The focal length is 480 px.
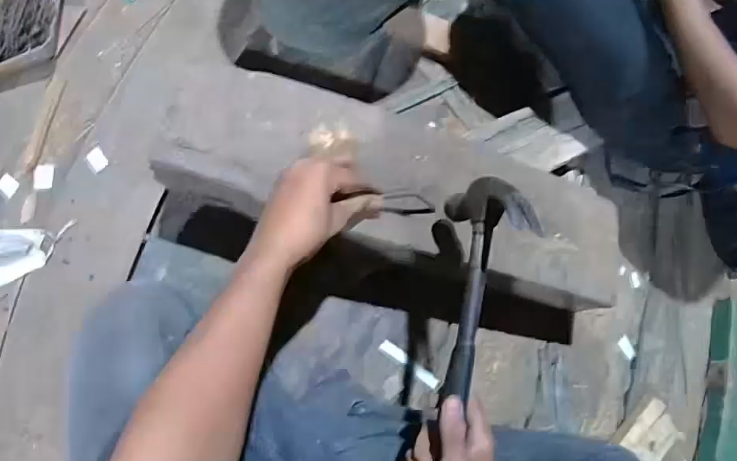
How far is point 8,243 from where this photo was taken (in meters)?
0.480

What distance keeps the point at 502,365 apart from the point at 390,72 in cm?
46.3

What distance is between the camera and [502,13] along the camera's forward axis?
2.474 feet

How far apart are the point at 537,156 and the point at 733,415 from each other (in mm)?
661

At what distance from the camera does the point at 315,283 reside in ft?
1.892

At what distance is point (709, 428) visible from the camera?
71.1 cm

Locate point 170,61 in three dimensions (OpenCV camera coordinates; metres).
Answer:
(-0.282, -0.246, 0.615)

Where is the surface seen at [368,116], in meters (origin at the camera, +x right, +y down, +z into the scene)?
(0.000, -0.126, 0.521)

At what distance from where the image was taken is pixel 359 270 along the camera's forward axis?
586 mm

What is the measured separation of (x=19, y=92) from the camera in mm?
539

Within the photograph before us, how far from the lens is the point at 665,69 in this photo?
58.8 cm

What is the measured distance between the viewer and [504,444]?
0.454 meters

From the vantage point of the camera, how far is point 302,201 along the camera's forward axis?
1.292 feet

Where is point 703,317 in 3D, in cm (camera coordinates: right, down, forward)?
(69.2, 16.0, 80.7)

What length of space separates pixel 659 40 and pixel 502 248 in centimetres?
40.5

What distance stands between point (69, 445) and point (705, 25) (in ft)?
2.672

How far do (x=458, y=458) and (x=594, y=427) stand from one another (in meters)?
0.448

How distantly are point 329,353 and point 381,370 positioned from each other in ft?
0.232
